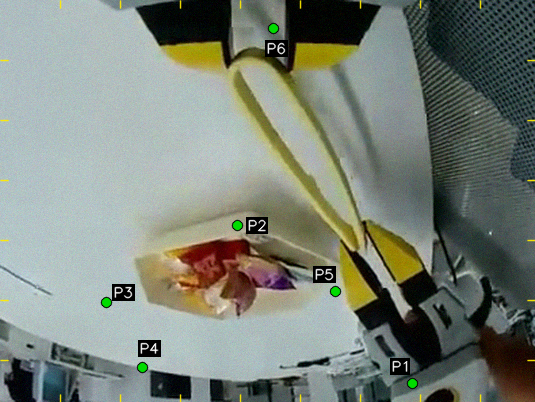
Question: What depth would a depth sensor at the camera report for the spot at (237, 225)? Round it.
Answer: The camera is 21 centimeters from the spot at (237, 225).

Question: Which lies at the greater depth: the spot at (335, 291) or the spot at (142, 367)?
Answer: The spot at (142, 367).

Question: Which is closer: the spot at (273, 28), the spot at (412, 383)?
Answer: Closer: the spot at (273, 28)

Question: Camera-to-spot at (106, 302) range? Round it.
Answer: I'd estimate 39 centimeters.

